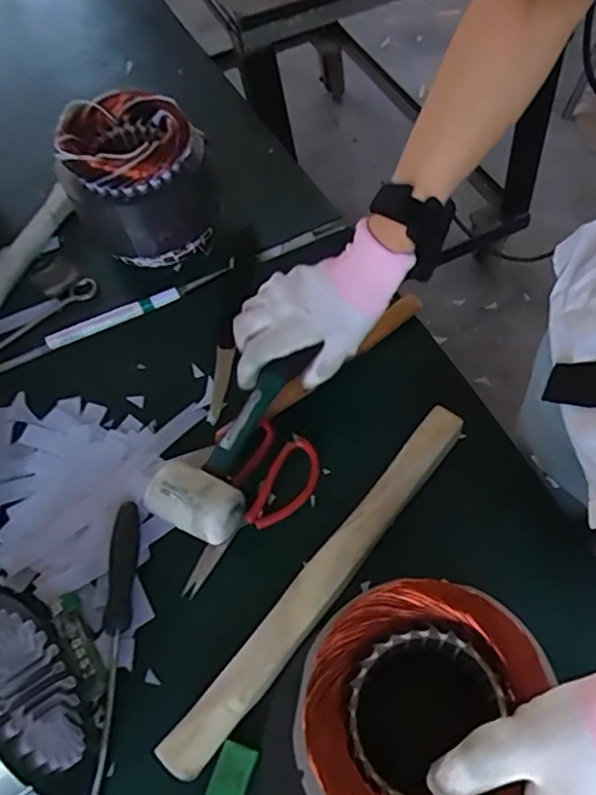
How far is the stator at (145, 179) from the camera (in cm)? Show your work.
Opposite edges: (136, 89), (136, 267)
True size ~ 19.0 cm
Size in the image = 267 - 89 = 178 px
Focal length ~ 590 px
Distance from the camera = focal length * true size / size in the image = 590 * 19.0 / 178 = 63.0 cm
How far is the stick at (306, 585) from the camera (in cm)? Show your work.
Opposite edges: (458, 416), (168, 772)
True size ~ 36.4 cm
Size in the image = sqrt((458 - 168)**2 + (772 - 416)**2) = 459 px
Distance from the camera = focal length * true size / size in the image = 590 * 36.4 / 459 = 46.8 cm
